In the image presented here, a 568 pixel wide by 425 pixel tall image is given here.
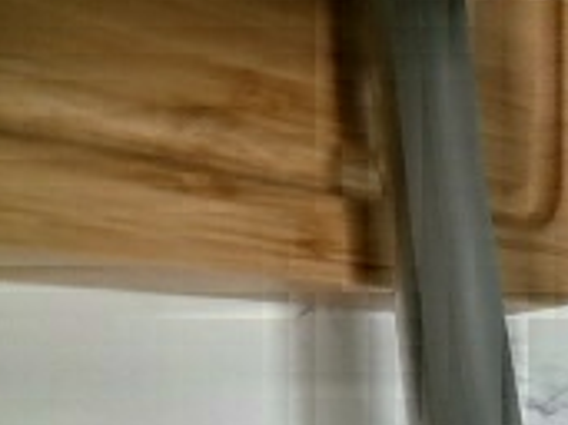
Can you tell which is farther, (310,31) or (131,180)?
(310,31)

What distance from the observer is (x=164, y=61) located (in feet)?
0.497

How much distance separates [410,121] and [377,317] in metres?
0.051

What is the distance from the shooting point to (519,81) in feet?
0.676

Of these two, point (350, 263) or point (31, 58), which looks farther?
point (350, 263)

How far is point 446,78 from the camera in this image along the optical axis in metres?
0.155

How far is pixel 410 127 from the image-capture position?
0.153 meters

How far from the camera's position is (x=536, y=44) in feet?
0.694

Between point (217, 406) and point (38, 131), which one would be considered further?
point (217, 406)

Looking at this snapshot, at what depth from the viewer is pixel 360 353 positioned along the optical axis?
0.188m

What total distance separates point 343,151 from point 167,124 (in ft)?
0.109

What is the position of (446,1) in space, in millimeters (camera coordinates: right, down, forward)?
(25, -33, 157)

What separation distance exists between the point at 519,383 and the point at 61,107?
123mm

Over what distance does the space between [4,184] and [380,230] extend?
64 mm

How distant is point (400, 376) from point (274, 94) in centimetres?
6.3

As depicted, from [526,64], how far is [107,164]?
4.02 inches

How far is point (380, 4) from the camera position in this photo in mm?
158

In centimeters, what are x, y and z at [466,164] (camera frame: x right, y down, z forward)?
(2.7, -0.7, 15.2)

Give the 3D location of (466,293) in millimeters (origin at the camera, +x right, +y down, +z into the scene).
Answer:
(26, 12, 147)

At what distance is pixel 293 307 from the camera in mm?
180

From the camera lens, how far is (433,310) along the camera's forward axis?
14.8 centimetres
